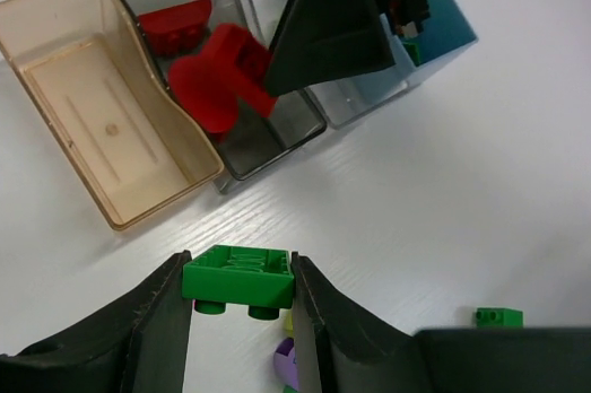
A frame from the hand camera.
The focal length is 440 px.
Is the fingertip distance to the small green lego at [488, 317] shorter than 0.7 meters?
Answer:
yes
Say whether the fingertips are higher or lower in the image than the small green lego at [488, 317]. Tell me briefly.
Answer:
The fingertips are higher in the image.
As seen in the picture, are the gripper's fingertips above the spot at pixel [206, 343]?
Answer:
Yes.
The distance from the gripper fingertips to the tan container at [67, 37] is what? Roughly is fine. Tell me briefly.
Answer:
About 0.27 meters.
